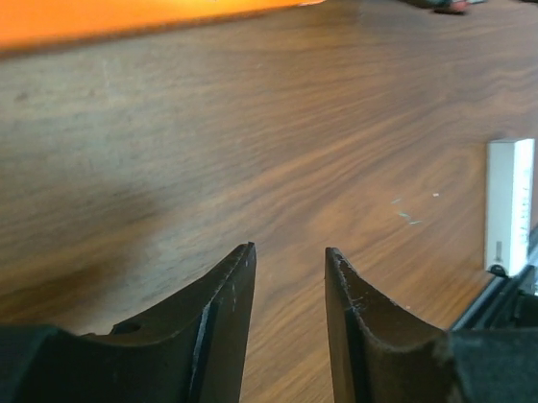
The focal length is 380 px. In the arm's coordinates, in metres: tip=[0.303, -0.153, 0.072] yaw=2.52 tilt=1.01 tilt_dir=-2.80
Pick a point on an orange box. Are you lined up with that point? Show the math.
Orange box: at (52, 0)
Spot straight below the gripper: (208, 232)
Error right in the picture ≈ -0.070 m
Error up in the picture ≈ 0.089 m
Picture right, in the arm's axes = (cos(yaw), sin(yaw)) = (cos(2.52), sin(2.52)) = (-0.813, 0.582)
Picture up, in the arm's axes = (-sin(yaw), cos(yaw)) = (-0.582, -0.813)
Move = error right · picture right + error up · picture up = -0.070 · (-0.813, 0.582) + 0.089 · (-0.582, -0.813) = (0.005, -0.113) m
Goal = tip + move = (0.303, -0.153) + (0.005, -0.113) = (0.308, -0.266) m
Distance to move = √(0.005² + (-0.113)²) = 0.113 m
Lined up (within 0.02 m)? 0.113 ≥ 0.02, so no
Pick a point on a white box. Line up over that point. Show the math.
White box: at (509, 155)
Spot straight below the gripper: (208, 232)
Error right in the picture ≈ 0.381 m
Error up in the picture ≈ 0.049 m
Picture right, in the arm's axes = (cos(yaw), sin(yaw)) = (cos(2.52), sin(2.52)) = (-0.813, 0.582)
Picture up, in the arm's axes = (-sin(yaw), cos(yaw)) = (-0.582, -0.813)
Move = error right · picture right + error up · picture up = 0.381 · (-0.813, 0.582) + 0.049 · (-0.582, -0.813) = (-0.338, 0.182) m
Goal = tip + move = (0.303, -0.153) + (-0.338, 0.182) = (-0.035, 0.029) m
Distance to move = √((-0.338)² + 0.182²) = 0.384 m
Lined up before moving (within 0.02 m)? 0.384 ≥ 0.02, so no
